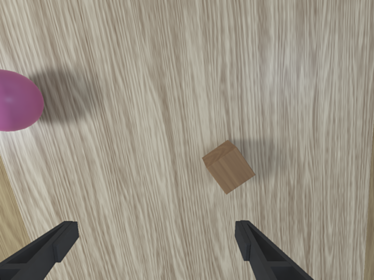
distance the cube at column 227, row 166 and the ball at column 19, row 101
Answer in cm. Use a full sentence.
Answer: distance from the cube at column 227, row 166 to the ball at column 19, row 101 is roughly 23.4 centimetres
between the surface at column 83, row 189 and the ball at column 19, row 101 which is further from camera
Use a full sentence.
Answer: When the surface at column 83, row 189 and the ball at column 19, row 101 are compared by camera distance, the farther is the surface at column 83, row 189.
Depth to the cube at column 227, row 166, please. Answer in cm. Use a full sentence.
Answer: Seen from the camera, the cube at column 227, row 166 lies at a depth of 24.9 centimetres.
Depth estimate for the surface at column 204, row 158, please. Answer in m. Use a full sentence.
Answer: The z-distance from the camera to the surface at column 204, row 158 is 0.283 metres.
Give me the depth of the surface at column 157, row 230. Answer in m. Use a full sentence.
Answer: The range from the camera to the surface at column 157, row 230 is 0.310 metres.
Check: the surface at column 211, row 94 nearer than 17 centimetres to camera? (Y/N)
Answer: N
